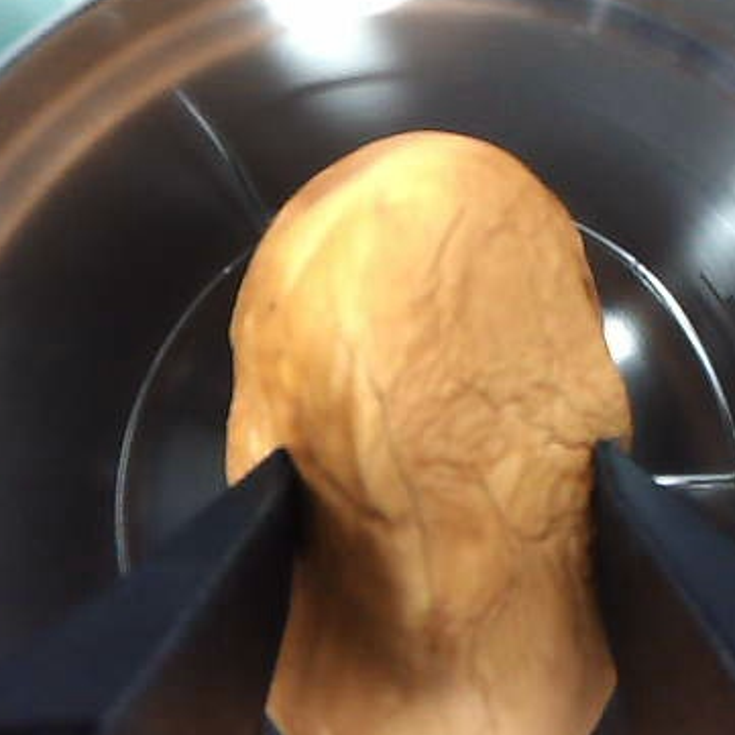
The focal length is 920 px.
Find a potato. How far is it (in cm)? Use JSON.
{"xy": [420, 353], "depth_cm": 10.5}
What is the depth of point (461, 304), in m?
0.109
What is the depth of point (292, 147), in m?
0.152
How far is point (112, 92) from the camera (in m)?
0.130
